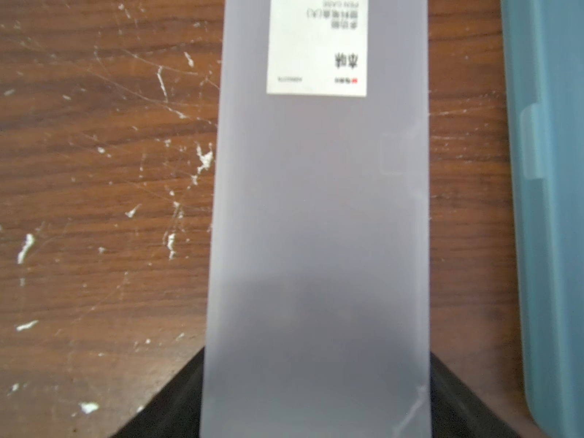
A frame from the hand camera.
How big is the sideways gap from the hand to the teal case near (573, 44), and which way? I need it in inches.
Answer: 3.9 inches to the right to line up with the teal case near (573, 44).
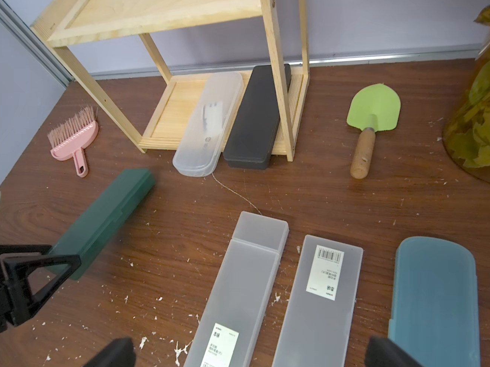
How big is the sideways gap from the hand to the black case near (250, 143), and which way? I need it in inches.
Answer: 0.5 inches to the right to line up with the black case near (250, 143).
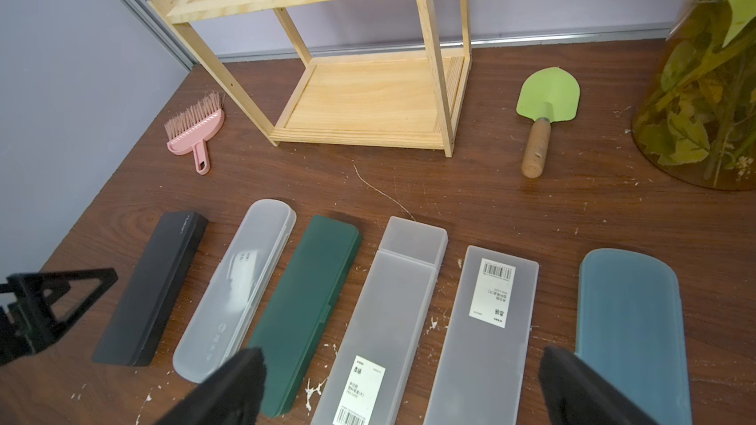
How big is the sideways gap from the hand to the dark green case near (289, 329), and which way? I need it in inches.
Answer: 4.6 inches to the left to line up with the dark green case near (289, 329).
